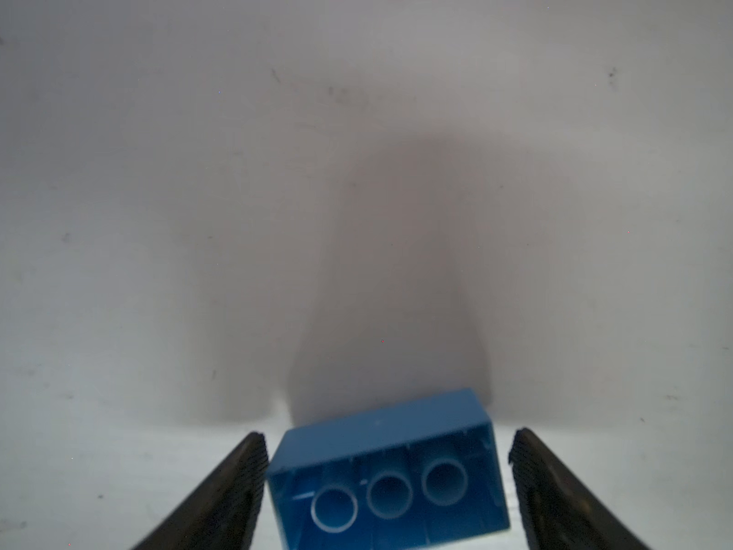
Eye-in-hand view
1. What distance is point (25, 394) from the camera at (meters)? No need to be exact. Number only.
0.11
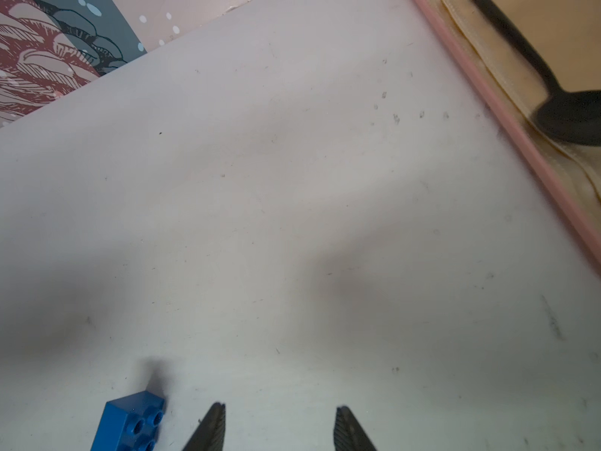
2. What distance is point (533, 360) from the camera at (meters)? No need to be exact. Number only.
0.15
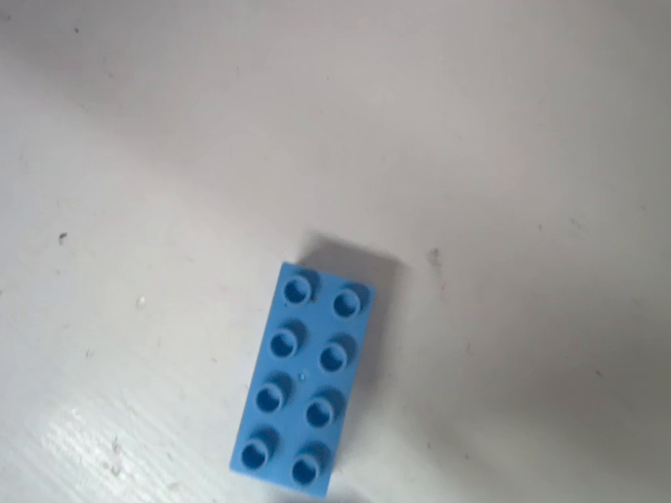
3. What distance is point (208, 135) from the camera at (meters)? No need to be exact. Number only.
0.17
